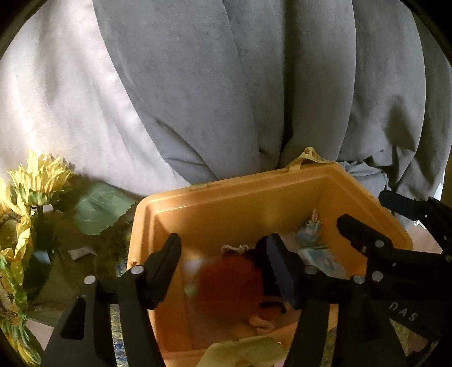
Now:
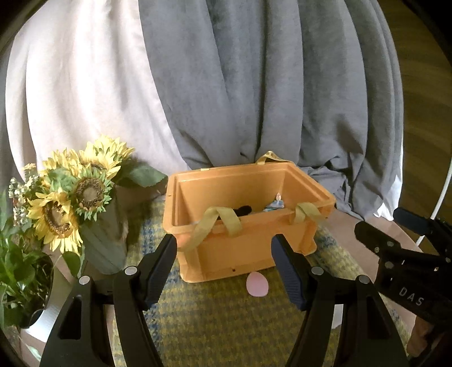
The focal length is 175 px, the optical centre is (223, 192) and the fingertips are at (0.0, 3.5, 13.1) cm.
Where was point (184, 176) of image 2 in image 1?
[163, 204]
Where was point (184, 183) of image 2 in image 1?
[165, 215]
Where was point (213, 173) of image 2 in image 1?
[215, 193]
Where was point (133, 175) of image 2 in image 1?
[79, 211]
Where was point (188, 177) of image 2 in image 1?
[170, 204]
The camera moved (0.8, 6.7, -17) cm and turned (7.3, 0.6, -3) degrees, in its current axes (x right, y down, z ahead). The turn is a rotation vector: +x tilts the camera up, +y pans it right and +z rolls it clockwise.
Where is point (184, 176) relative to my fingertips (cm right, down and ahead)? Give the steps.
Match in image 1: (163, 204)
Lens distortion: small
With the camera's turn undone = (163, 204) rotated by (-7.3, -0.6, 3) degrees = (159, 224)
Shift in y = 224 - 176 = 48 px
Pixels from centre = 224 - 192 = 32 px
Depth = (focal length * move down - pixels from centre * move ahead) / shift = (175 * 6.7 - 32 * (-17)) / 48 = (1172.5 - (-544)) / 48 = 1716.5 / 48 = 35.8 cm
Right of the camera ≈ -8.3 cm
Down from the camera ≈ -3.2 cm
Offset = (right, down, depth) - fingertips = (-8.3, -3.2, 35.8) - (0.0, 3.5, 13.1) = (-8.3, -6.7, 22.7) cm
Between the fingers? no
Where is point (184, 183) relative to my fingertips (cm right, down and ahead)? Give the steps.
Match in image 1: (165, 215)
Lens distortion: small
With the camera's turn undone = (165, 215) rotated by (-7.3, -0.6, 3) degrees = (160, 235)
Shift in y = 235 - 183 = 52 px
Pixels from centre = 235 - 192 = 43 px
Depth = (focal length * move down - pixels from centre * move ahead) / shift = (175 * 6.7 - 43 * (-17)) / 52 = (1172.5 - (-731)) / 52 = 1903.5 / 52 = 36.6 cm
Right of the camera ≈ -8.3 cm
Down from the camera ≈ -1.8 cm
Offset = (right, down, depth) - fingertips = (-8.3, -1.8, 36.6) - (0.0, 3.5, 13.1) = (-8.3, -5.3, 23.5) cm
Between the fingers? no
